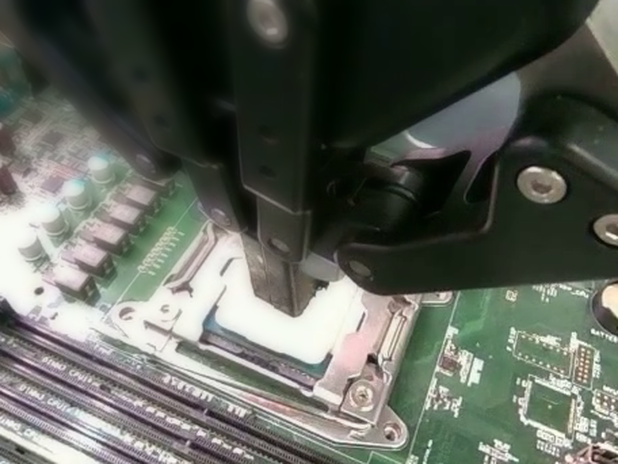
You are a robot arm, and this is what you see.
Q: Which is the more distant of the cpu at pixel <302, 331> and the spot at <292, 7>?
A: The cpu at pixel <302, 331>
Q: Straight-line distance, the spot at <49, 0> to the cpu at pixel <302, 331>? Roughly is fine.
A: Roughly 116 mm
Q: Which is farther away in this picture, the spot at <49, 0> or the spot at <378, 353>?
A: The spot at <378, 353>
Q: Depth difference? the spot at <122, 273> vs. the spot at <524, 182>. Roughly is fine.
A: Roughly 118 mm
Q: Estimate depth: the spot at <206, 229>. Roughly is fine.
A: Roughly 201 mm
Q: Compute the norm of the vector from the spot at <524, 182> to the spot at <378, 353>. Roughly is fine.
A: Roughly 111 mm
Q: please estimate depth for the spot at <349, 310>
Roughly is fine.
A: Roughly 182 mm
